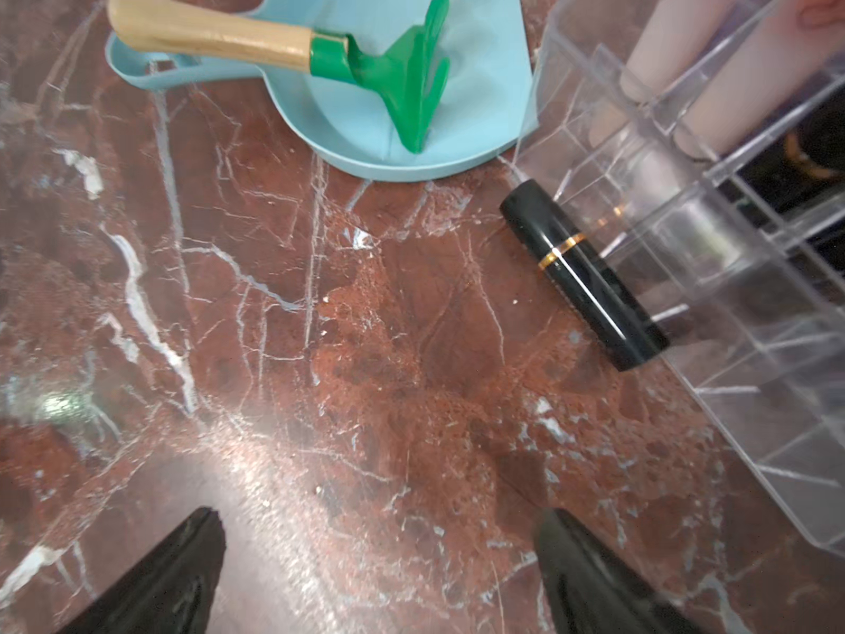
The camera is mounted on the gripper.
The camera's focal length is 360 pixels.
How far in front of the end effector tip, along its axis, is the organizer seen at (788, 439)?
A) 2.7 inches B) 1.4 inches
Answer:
B
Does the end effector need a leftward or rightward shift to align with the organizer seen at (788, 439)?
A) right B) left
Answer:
A
